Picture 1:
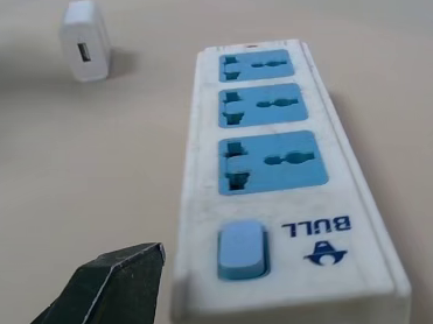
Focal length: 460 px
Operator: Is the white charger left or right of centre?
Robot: left
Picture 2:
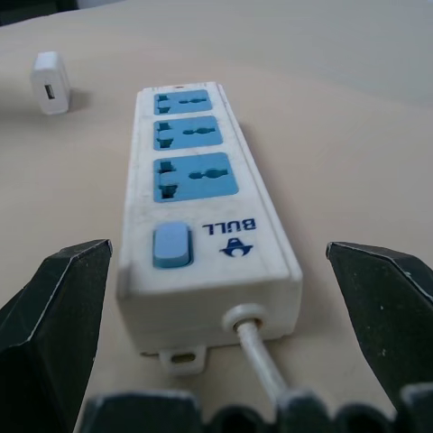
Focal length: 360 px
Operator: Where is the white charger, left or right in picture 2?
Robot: left
